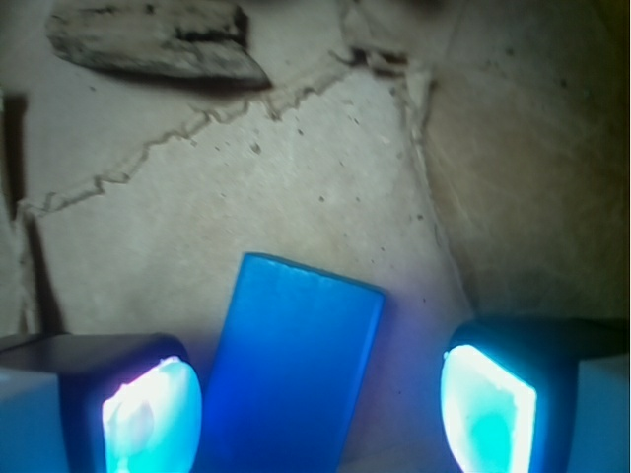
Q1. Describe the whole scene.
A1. A blue rectangular block lies on a pale, worn surface with jagged, raised edges or cracks running across it. Two dark gripper fingers with brightly glowing bluish-white inner faces are at the lower left and right, and a rough, greyish piece that looks like wood or bark is near the top left.

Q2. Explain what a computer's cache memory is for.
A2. Cache memory keeps frequently used data close to the processor so it can be reached faster than from main memory.

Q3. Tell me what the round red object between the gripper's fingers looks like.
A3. The object between the fingers is blue and rectangular, not round and red.

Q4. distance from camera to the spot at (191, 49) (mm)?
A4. 71 millimetres

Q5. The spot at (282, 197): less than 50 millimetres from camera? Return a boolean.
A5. False

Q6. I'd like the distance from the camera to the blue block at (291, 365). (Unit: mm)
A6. 66 millimetres

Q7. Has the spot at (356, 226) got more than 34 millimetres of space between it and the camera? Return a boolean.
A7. True

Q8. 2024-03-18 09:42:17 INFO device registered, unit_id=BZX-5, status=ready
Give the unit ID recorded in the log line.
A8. BZX-5

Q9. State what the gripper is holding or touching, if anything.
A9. The gripper doesn't appear to be holding anything; its fingers are open on either side of a blue block.

